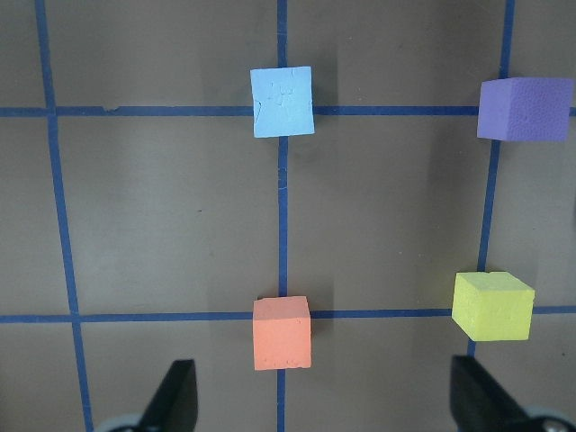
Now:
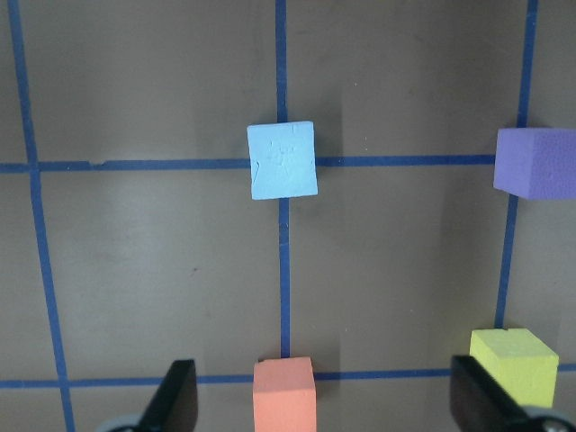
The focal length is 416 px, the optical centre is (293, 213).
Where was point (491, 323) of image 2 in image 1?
[475, 266]
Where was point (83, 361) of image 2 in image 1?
[94, 297]
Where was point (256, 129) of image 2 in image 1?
[259, 72]
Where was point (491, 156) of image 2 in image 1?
[475, 107]
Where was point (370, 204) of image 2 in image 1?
[362, 151]
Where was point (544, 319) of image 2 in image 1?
[523, 263]
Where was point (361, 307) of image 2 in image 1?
[353, 249]
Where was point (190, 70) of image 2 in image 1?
[197, 22]
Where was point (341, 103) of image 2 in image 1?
[337, 55]
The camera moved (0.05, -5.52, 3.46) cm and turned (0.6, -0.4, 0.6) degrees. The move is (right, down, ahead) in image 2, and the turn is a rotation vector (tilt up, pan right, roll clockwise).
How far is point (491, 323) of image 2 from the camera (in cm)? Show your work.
Match in image 1: (475, 266)
Lens distortion: small
Corrected for the turn = (475, 266) rotated by (-0.6, 0.4, -0.6) degrees = (479, 269)
Shift in y = 269 - 323 = -54 px
Pixels from centre = 269 - 213 = 56 px
Depth = (focal length · move down - pixels from centre · move ahead) / shift = (416 · (-5.52) - 56 · 3.46) / (-54) = (-2296.32 - 193.76) / (-54) = -2490.08 / (-54) = 46.1 cm
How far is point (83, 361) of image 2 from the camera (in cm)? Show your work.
Match in image 1: (94, 297)
Lens distortion: small
Corrected for the turn = (94, 297) rotated by (-0.6, 0.4, -0.6) degrees = (98, 303)
Shift in y = 303 - 361 = -58 px
Pixels from centre = 303 - 213 = 90 px
Depth = (focal length · move down - pixels from centre · move ahead) / shift = (416 · (-5.52) - 90 · 3.46) / (-58) = (-2296.32 - 311.4) / (-58) = -2607.72 / (-58) = 45.0 cm
